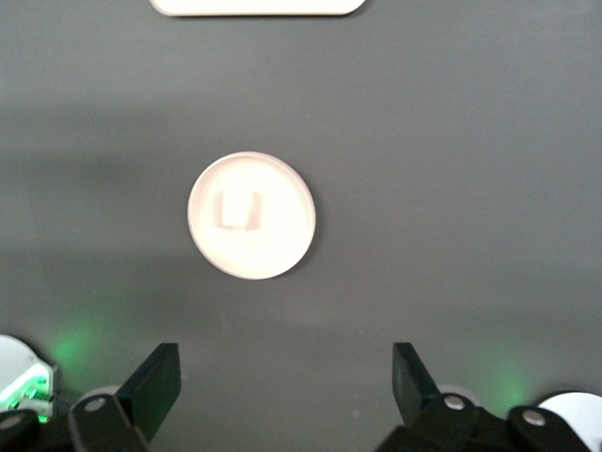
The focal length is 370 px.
Before I do anything, I need to know how wide the plate at (282, 249) is.
A: 0.201 m
B: 0.141 m
A
I'd like the distance from the camera to the bun at (236, 208).
A: 0.532 m
B: 0.966 m
A
